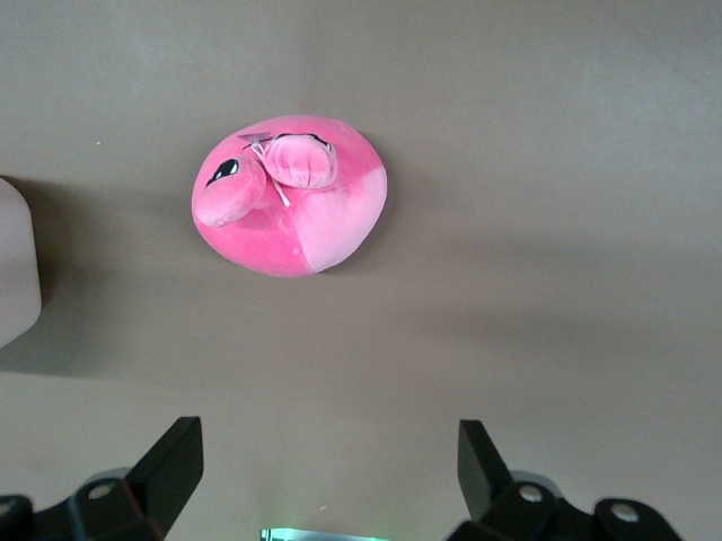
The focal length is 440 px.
Q1. Is the spot at pixel 131,286 nearer the camera than the spot at pixel 202,489 is? Return a boolean.
A1. true

Q2. Tell me the distance between the camera and the spot at pixel 86,44. Answer in mm. Roughly is fine. Use a full sentence.
A2. The spot at pixel 86,44 appears at a camera distance of 454 millimeters.

Q3. Compute the depth of the spot at pixel 420,519 in camera coordinates. Answer in mm. Roughly is fine. Use a full sentence.
A3. The camera sees the spot at pixel 420,519 at a depth of 629 millimeters.

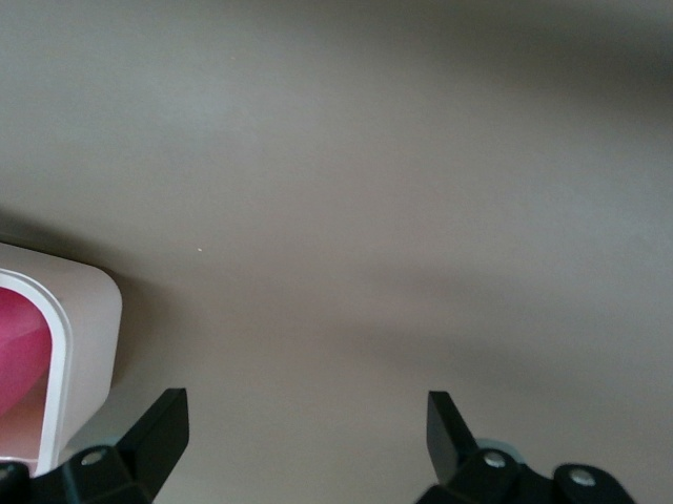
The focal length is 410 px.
Q4. Tell me the distance between the camera and the spot at pixel 340,297. Answer in mm. Roughly is fine. Use a full sentence.
A4. The spot at pixel 340,297 appears at a camera distance of 488 millimeters.

Q5. Compute the depth of the spot at pixel 459,148 in camera coordinates. Answer in mm. Roughly is fine. Use a full sentence.
A5. The camera sees the spot at pixel 459,148 at a depth of 456 millimeters.

